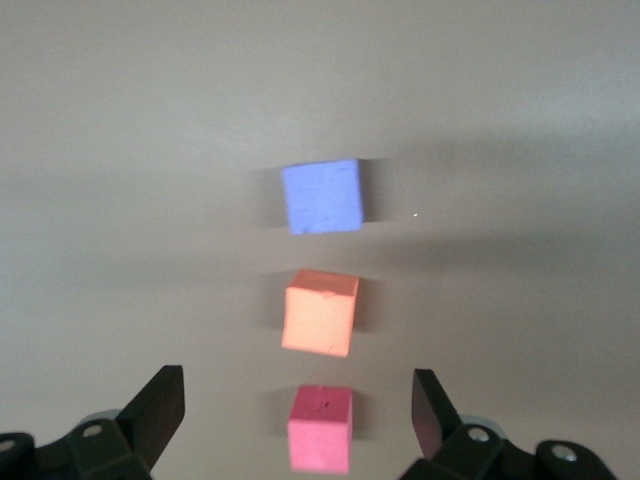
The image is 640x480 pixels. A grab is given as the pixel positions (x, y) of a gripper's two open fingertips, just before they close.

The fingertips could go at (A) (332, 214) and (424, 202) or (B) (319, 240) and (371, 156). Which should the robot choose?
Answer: B

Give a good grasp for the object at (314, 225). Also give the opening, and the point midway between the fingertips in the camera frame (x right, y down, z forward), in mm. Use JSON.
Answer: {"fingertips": [[282, 198], [373, 189]], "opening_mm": 84, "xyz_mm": [4, -46, 353]}

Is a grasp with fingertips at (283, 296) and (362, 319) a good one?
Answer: Yes

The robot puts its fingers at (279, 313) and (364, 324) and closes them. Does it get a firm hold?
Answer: Yes

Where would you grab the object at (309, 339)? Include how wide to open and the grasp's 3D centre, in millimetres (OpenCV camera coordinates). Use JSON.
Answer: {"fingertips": [[281, 302], [364, 314]], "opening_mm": 83, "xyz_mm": [-1, 64, 384]}

